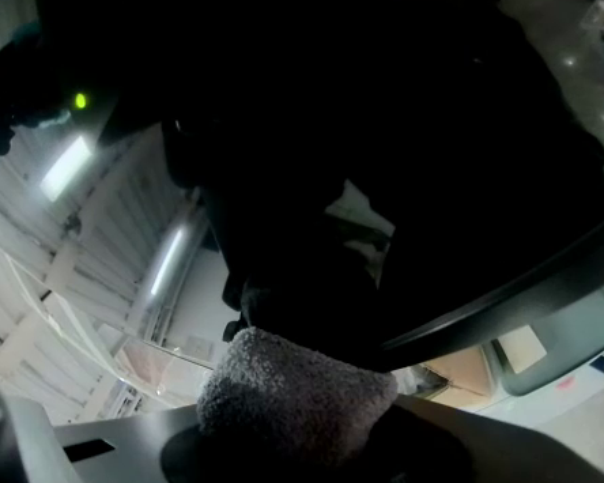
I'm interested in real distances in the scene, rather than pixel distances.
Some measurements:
how far apart the spot at pixel <234, 419> and the spot at pixel <218, 319> ~4.75 meters
please estimate depth for the spot at pixel <192, 338> ~3.90 meters
Checking: how far is the spot at pixel <234, 419> from my camera right now? ~0.06 meters
If I'm looking through this camera, how far away is the spot at pixel <218, 319>? ~4.15 meters
In this picture, how far from the camera is the spot at pixel <207, 306>? ~4.26 meters
Find the distance between the spot at pixel <195, 309> and the camera. ~4.21 meters
What's the distance to the spot at pixel <226, 421> from the camera position? ~0.06 meters
